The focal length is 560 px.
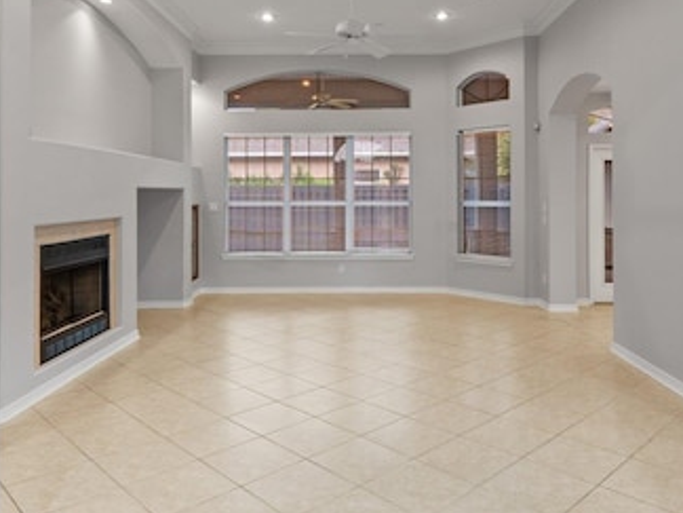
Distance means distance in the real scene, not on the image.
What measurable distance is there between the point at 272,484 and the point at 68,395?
80.4 inches

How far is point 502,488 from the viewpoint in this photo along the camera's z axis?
277 centimetres

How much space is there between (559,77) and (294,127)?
3.57 meters

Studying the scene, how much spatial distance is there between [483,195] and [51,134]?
5202 millimetres

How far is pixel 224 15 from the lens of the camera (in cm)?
625

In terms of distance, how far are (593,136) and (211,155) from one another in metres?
5.13

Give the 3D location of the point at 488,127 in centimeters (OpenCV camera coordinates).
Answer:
(193, -172, 713)

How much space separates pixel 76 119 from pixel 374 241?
4.35 metres

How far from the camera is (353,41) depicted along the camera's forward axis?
5111mm

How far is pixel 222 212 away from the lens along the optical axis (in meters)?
7.85

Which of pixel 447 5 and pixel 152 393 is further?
pixel 447 5

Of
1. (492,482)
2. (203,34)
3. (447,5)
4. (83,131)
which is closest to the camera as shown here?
(492,482)

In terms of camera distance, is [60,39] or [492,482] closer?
[492,482]

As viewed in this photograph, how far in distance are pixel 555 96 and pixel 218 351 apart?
4.49 m

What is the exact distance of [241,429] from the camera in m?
3.48

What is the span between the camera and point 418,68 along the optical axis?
755 cm

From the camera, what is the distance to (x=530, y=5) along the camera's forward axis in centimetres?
585

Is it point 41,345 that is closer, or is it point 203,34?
point 41,345

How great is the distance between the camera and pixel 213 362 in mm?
4837

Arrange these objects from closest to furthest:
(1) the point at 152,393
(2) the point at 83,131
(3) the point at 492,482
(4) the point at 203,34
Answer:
(3) the point at 492,482
(1) the point at 152,393
(2) the point at 83,131
(4) the point at 203,34

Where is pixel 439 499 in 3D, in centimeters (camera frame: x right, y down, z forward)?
(45, 108, 268)

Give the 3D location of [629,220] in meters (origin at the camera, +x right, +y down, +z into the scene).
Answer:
(2.40, -0.32, 4.60)

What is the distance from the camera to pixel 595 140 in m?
6.96
